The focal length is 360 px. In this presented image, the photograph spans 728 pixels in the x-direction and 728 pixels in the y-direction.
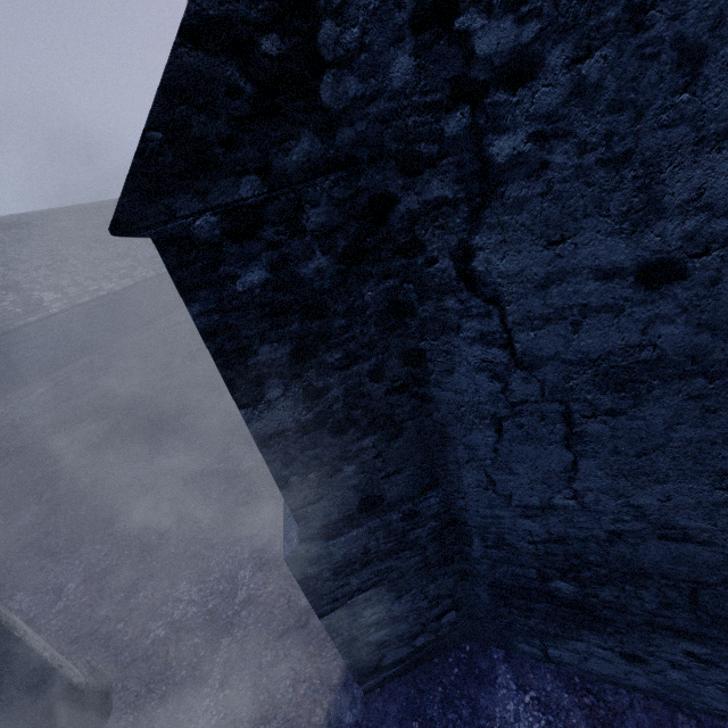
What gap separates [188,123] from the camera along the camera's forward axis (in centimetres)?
171

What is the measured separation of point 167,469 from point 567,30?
32.3ft

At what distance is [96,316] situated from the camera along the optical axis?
76.5 feet

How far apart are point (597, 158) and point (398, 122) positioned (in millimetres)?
933

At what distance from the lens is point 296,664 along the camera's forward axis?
14.0ft

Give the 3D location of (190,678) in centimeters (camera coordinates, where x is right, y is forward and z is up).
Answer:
(-211, 443, -383)

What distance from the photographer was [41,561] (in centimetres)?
699

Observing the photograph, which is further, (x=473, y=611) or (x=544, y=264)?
(x=473, y=611)

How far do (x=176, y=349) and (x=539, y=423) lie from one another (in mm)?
18825

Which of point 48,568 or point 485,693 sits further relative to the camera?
point 48,568

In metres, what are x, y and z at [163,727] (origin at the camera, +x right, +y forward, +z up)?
(-2.24, 4.05, -4.05)

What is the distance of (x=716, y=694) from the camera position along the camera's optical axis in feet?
9.59

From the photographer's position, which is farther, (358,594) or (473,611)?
(473,611)

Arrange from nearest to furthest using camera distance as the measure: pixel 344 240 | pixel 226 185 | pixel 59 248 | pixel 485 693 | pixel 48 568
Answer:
pixel 226 185 < pixel 344 240 < pixel 485 693 < pixel 48 568 < pixel 59 248

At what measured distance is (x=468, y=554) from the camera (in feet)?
10.8

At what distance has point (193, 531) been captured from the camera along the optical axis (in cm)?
662

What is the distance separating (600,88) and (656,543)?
107 inches

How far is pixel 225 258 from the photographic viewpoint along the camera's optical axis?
2.00m

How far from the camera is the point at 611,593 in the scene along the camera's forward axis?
9.32 ft

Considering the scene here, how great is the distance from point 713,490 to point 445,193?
7.55 ft

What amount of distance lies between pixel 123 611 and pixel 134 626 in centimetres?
44

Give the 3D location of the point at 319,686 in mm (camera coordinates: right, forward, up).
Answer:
(-495, 4012, -3554)

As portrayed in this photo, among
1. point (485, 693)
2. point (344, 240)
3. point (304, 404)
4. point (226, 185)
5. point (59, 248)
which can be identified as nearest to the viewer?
point (226, 185)
